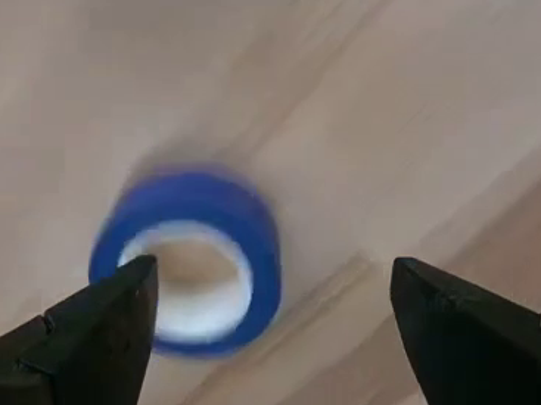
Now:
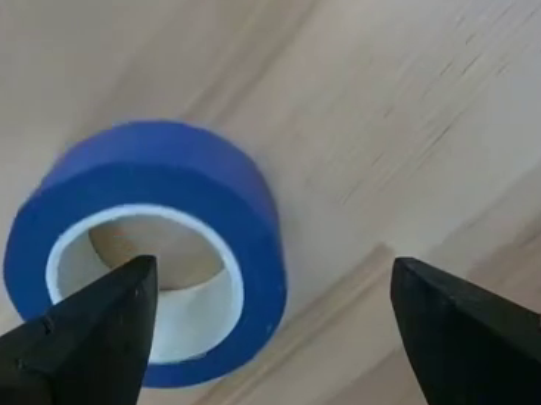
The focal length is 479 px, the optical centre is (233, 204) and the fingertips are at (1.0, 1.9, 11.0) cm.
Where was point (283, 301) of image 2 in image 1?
[278, 297]
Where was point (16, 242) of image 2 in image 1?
[96, 258]
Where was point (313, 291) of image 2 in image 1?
[304, 288]
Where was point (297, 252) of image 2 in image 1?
[290, 257]
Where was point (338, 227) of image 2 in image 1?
[326, 237]
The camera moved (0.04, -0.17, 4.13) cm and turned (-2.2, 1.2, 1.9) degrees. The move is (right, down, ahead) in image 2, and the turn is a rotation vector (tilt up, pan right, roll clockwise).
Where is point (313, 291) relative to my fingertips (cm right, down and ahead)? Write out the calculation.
Match in image 1: (304, 288)
Lens distortion: small
With the camera's turn undone = (304, 288) rotated by (2.2, -1.2, -1.9) degrees = (296, 267)
Parallax in y = 267 − 291 = -24 px
Pixels from centre = 267 − 204 = 63 px
Depth = (focal length × move down − pixels from centre × move ahead) / parallax = (479 × (-0.17) − 63 × 4.13) / (-24) = (-81.43 − 260.19) / (-24) = -341.62 / (-24) = 14.2 cm
Right of the camera = (x − centre x) × depth / focal length = (313 − 233) × 14.2 / 479 = 2.4 cm
Down from the camera = (y − centre y) × depth / focal length = (291 − 204) × 14.2 / 479 = 2.6 cm
From the fingertips = (right, down, depth) − fingertips = (2.4, 2.6, 14.2) − (1.0, 1.9, 11.0) = (1.4, 0.7, 3.2) cm
Between the fingers? no
